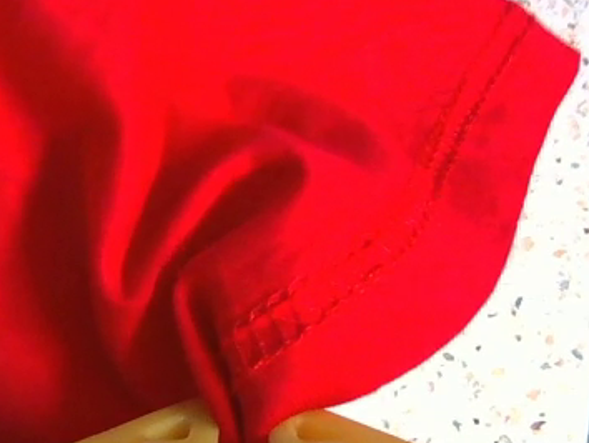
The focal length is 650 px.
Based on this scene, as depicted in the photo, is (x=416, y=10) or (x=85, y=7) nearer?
(x=85, y=7)

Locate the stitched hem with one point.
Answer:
(368, 270)

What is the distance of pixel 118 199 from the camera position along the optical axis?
103 mm

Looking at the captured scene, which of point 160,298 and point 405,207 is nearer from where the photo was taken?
point 160,298

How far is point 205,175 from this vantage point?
111mm

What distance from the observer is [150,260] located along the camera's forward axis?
0.103 meters

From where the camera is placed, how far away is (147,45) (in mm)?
115

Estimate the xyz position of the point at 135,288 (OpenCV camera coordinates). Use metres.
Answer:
(-0.025, 0.011, 0.101)

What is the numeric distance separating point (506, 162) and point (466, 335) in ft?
0.131

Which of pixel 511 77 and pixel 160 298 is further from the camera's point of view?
pixel 511 77

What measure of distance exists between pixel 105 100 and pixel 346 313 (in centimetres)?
5.4

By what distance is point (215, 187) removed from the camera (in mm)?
111

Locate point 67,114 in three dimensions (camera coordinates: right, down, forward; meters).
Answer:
(-0.038, -0.018, 0.105)

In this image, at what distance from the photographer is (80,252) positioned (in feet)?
0.339

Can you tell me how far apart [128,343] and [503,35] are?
0.115 metres

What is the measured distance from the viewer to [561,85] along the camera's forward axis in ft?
0.544

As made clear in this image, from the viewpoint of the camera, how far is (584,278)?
163mm

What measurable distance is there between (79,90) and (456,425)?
10.1cm
